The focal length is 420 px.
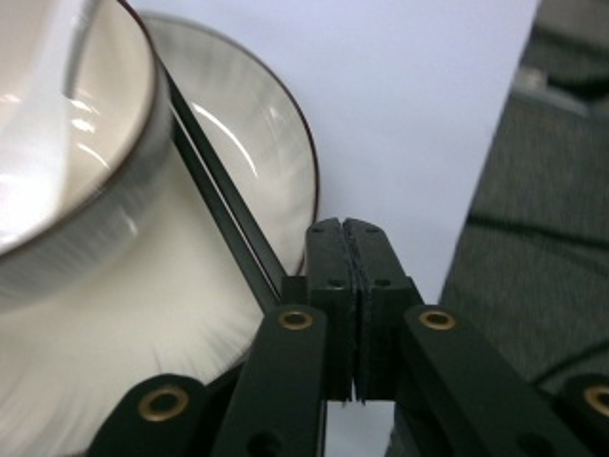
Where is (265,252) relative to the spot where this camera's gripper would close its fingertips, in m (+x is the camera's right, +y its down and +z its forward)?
(-0.022, 0.001, 0.026)

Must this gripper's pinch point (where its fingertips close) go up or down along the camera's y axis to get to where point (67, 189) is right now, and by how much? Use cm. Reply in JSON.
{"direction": "up", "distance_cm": 2.0}

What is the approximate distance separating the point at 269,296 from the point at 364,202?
0.227ft

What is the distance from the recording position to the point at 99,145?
0.471 ft

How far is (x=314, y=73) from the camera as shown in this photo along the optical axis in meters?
0.212

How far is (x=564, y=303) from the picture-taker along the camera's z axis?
2.688 feet

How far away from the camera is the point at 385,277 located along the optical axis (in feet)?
0.276

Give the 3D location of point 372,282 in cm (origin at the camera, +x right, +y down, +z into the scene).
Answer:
(1.3, 1.1, 8.2)

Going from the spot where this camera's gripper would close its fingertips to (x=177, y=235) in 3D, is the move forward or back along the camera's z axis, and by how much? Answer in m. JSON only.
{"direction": "forward", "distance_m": 0.054}

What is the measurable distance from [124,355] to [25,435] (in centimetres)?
3.6

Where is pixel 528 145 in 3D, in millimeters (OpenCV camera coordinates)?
(535, -198, 984)

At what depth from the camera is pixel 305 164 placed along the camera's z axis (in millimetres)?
157

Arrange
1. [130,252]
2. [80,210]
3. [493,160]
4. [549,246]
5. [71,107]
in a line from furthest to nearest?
[493,160], [549,246], [130,252], [71,107], [80,210]

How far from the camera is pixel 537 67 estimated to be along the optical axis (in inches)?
41.25

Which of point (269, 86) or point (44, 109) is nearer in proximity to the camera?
point (44, 109)

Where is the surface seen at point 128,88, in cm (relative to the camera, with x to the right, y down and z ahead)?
(-5.7, -4.6, 13.4)

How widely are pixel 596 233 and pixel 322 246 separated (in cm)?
100.5

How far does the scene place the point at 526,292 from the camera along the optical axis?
82.8cm

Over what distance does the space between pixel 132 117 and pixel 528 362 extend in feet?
2.758

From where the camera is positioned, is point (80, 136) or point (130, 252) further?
point (130, 252)

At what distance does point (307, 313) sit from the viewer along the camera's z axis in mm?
74

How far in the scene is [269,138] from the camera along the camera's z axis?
6.81 inches

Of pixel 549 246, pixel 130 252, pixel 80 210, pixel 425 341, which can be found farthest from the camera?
pixel 549 246

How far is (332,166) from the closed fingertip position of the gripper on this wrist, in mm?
83

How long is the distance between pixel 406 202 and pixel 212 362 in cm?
10.3

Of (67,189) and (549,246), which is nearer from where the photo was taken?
(67,189)

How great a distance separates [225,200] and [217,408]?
9.9 centimetres
